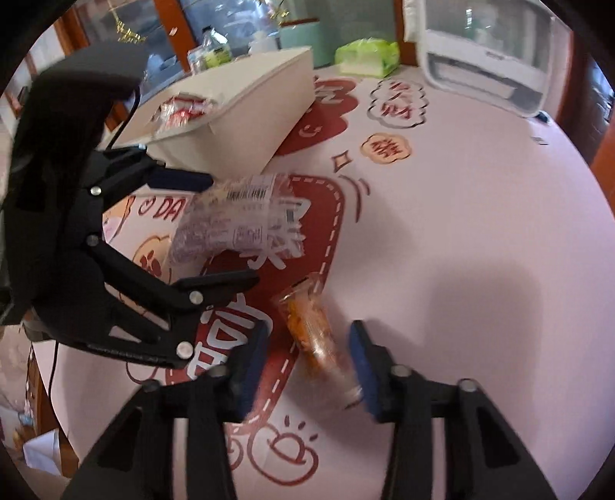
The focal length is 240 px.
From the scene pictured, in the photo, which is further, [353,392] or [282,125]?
[282,125]

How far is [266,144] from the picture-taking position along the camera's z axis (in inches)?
7.94

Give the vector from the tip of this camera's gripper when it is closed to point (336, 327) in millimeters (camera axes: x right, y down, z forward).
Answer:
(15, 0, 4)

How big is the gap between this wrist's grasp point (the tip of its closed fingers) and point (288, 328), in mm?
16

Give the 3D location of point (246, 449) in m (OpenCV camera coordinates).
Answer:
(-0.037, 0.109, 0.104)

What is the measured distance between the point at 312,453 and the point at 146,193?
1.062ft

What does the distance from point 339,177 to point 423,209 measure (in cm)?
7.6

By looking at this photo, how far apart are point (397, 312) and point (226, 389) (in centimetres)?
10.3

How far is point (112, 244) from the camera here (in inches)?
8.68

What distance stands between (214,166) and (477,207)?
21.7 centimetres

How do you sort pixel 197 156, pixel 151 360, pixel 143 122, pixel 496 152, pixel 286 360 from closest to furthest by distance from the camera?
1. pixel 151 360
2. pixel 286 360
3. pixel 197 156
4. pixel 496 152
5. pixel 143 122

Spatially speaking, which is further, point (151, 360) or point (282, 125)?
point (282, 125)

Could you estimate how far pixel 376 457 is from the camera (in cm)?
9.2

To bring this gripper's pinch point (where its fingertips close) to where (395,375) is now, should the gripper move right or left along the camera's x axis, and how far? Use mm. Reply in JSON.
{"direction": "right", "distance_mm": 30}

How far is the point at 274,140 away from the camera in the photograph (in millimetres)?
212

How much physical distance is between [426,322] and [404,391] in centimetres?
7.0

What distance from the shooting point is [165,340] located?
0.083m

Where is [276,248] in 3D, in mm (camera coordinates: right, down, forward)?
(-22, -11, 166)

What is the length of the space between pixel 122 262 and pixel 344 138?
0.753 feet

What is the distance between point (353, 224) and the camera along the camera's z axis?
16.6 centimetres

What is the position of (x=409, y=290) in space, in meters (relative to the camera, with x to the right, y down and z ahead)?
(0.063, 0.016, 0.136)

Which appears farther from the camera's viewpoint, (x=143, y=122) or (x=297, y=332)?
(x=143, y=122)

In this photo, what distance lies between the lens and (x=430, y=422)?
1.96 inches

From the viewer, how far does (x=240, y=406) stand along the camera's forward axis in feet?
0.216

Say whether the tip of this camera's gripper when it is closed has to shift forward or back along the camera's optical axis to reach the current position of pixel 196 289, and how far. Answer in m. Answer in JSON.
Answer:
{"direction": "back", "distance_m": 0.022}

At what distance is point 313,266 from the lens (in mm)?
156

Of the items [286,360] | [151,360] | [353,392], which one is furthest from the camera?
[286,360]
